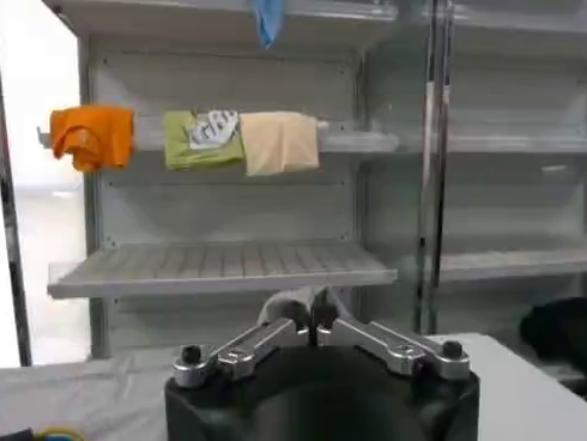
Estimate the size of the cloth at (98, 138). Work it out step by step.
Physical size ≈ 18.3 cm
Endpoints: (50, 138), (132, 138)
Size in pixels = 132 − 50 = 82 px
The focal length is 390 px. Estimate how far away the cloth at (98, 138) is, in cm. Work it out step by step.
Distance = focal length × physical size ÷ size in pixels = 390 × 18.3 ÷ 82 = 87.0 cm
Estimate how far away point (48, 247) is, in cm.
149.1
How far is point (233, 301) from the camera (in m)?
1.380
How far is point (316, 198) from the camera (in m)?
1.395
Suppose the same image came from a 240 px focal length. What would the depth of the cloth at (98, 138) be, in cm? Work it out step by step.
Distance = focal length × physical size ÷ size in pixels = 240 × 18.3 ÷ 82 = 53.6 cm
